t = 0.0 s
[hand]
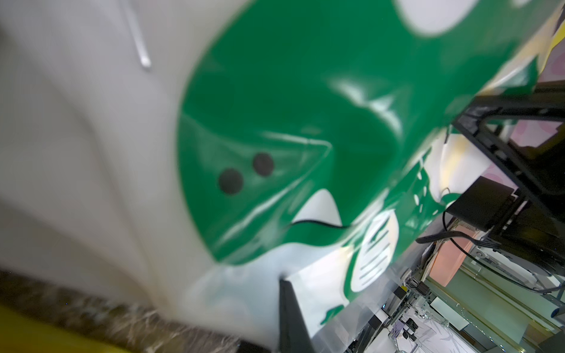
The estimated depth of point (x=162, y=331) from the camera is 8.9 cm.
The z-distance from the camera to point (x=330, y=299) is 14.5 cm.
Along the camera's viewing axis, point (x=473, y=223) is 26.9 cm out.
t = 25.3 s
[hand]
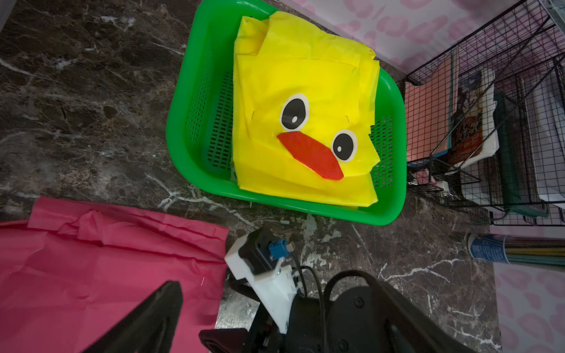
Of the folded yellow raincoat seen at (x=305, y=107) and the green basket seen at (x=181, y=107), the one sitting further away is the folded yellow raincoat.
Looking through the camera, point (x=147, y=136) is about 28.9 cm away.
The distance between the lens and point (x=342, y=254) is 40.2 cm.
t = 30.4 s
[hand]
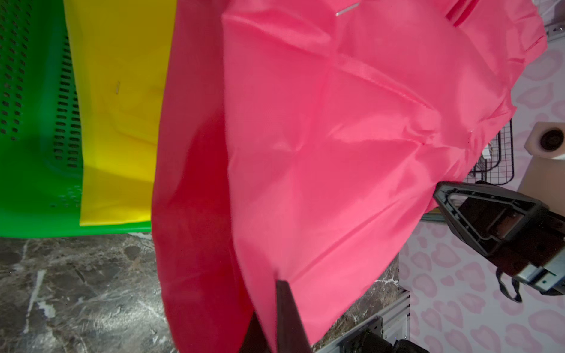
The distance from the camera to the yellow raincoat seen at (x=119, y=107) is 18.8 cm.
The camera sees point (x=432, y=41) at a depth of 12.0 cm.
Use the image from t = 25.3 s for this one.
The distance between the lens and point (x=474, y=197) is 52.8 cm.
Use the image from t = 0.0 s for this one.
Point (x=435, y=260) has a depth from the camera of 65.4 cm.
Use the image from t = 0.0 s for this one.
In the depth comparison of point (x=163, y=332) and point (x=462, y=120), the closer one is point (x=163, y=332).
